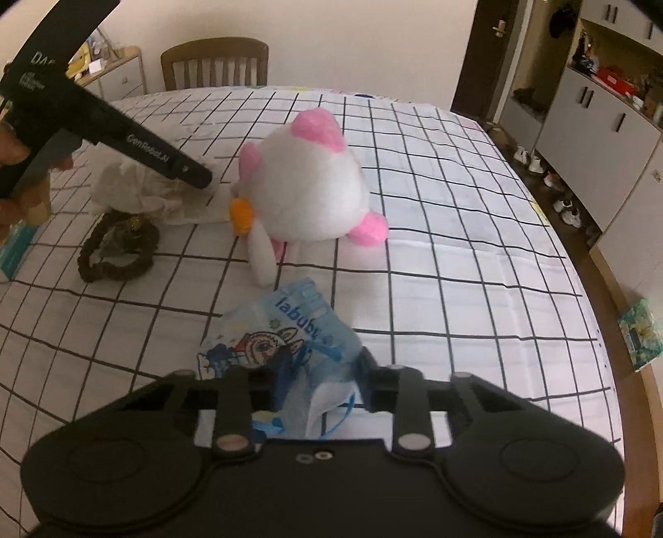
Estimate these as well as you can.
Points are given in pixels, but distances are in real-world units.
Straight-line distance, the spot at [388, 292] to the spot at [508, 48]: 311.8 centimeters.
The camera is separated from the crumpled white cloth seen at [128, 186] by 19.2 centimeters.
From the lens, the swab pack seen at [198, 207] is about 24.7 centimeters away.
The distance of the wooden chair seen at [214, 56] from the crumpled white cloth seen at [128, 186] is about 99.0 centimeters.
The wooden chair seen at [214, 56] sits 82.2 centimeters from the camera.
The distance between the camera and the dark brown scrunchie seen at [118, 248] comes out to 20.0 centimeters.
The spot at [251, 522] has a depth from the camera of 3.6 centimeters.
